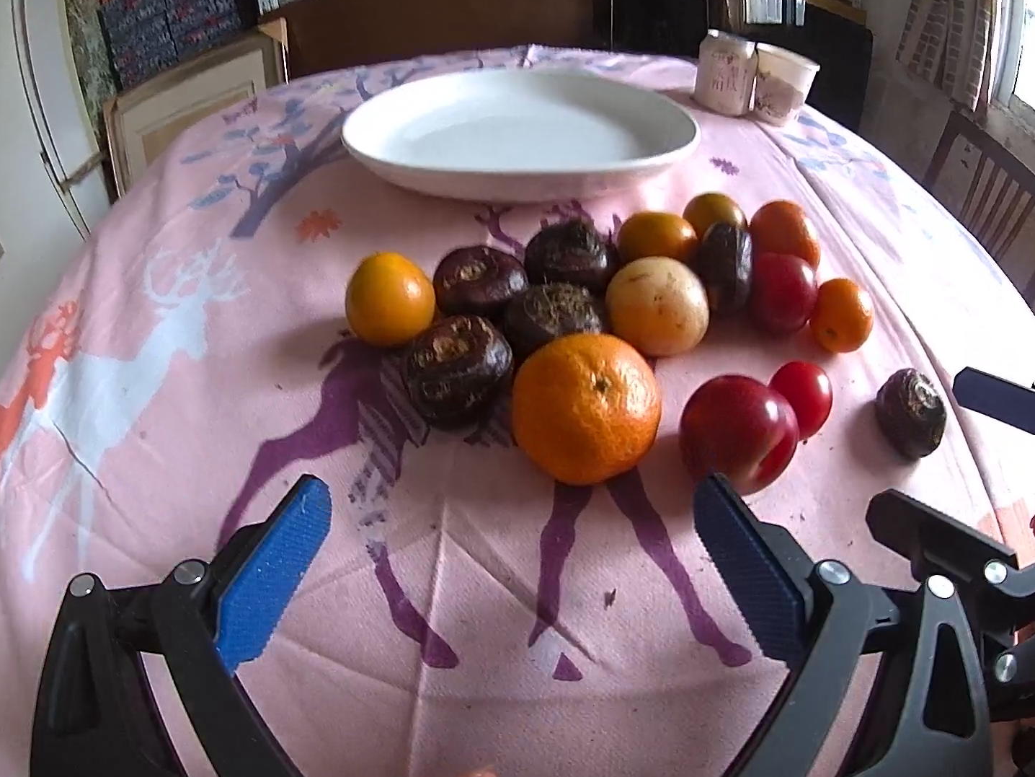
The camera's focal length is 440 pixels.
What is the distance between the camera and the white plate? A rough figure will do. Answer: Maybe 312 mm.
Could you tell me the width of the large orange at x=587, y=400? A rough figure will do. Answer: It measures about 45 mm.
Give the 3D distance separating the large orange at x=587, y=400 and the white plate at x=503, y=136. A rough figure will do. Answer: That's roughly 265 mm.
